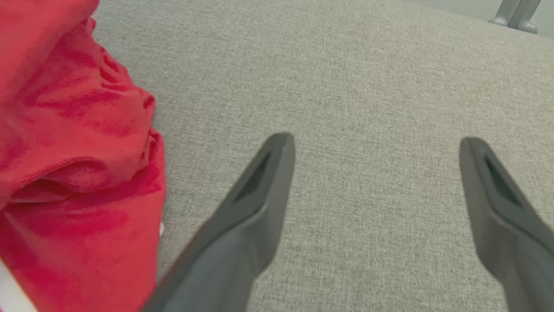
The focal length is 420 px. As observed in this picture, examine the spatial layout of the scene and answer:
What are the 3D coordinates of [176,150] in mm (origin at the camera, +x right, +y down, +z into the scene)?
(-51, -3, 229)

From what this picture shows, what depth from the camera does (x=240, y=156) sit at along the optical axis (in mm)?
229

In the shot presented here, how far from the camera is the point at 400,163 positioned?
23.1cm

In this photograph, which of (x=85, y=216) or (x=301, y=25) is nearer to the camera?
(x=85, y=216)

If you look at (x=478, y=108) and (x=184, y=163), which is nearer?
(x=184, y=163)

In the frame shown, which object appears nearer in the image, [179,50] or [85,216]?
[85,216]

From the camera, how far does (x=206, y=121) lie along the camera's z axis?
9.58 inches

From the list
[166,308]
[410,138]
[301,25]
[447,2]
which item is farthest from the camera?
[447,2]

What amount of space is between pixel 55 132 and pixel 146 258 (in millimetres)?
58

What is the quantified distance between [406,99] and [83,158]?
0.19 meters

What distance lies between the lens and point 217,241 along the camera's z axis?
7.6 centimetres

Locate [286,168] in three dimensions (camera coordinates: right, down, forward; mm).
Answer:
(2, 3, 95)

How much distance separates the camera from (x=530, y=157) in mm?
240

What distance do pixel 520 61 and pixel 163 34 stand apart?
0.29 metres

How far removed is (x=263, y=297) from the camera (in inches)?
7.28

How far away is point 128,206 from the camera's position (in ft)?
0.61

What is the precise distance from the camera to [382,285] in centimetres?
18.8

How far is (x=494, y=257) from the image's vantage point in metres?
0.07

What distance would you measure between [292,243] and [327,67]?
13.6cm

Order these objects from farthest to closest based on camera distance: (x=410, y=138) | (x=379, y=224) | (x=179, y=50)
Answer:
(x=179, y=50), (x=410, y=138), (x=379, y=224)

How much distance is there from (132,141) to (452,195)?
6.42 inches

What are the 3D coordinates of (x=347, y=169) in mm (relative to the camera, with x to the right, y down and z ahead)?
(39, 8, 227)

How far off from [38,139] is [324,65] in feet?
0.58
